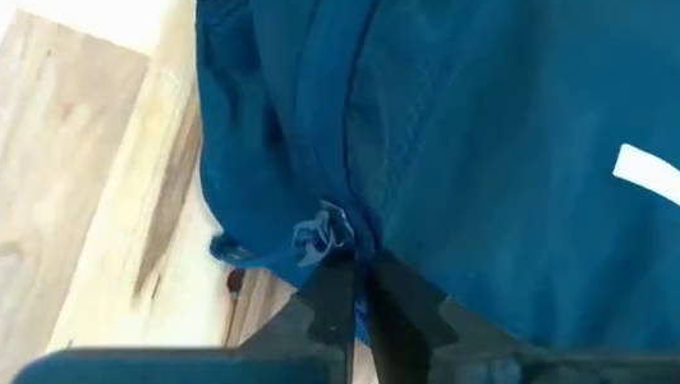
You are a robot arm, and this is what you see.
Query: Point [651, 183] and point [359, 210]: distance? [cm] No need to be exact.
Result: 13 centimeters
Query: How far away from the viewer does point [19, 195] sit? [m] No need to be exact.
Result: 0.13 meters
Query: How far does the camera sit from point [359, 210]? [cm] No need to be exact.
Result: 12 centimeters
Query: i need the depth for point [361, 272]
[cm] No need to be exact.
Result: 9 centimeters
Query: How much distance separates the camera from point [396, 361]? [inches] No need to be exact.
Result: 3 inches
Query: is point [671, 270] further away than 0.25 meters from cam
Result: No
